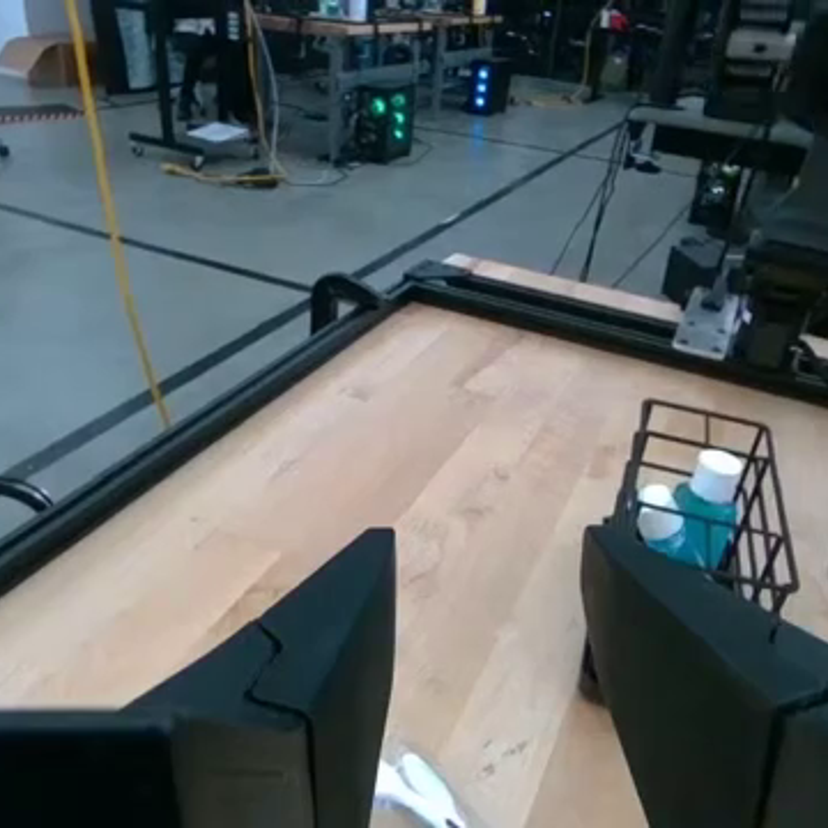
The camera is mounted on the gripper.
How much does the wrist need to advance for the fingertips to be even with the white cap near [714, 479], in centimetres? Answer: 26.3 centimetres
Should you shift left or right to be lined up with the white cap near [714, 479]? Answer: right
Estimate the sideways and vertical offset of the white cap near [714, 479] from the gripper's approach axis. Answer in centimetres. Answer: 14.7 centimetres right; 10.8 centimetres down
